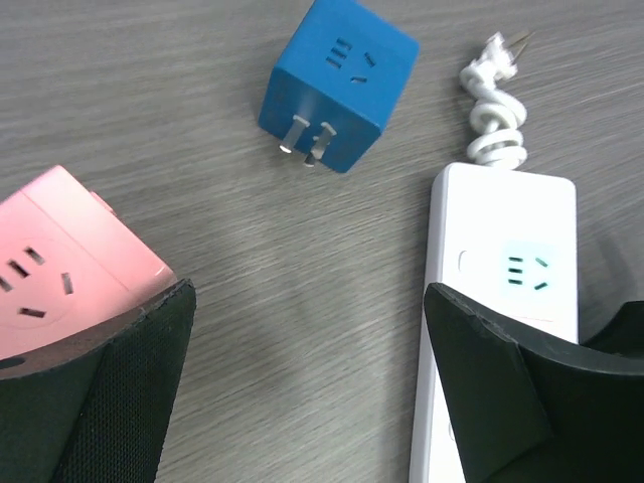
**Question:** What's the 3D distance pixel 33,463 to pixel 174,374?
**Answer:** 6.1 cm

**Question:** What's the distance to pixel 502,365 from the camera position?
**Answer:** 9.0 cm

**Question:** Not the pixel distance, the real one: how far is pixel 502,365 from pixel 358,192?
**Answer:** 16.3 cm

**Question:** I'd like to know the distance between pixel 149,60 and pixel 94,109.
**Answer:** 4.2 cm

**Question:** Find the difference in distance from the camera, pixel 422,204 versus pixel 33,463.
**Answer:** 18.6 cm

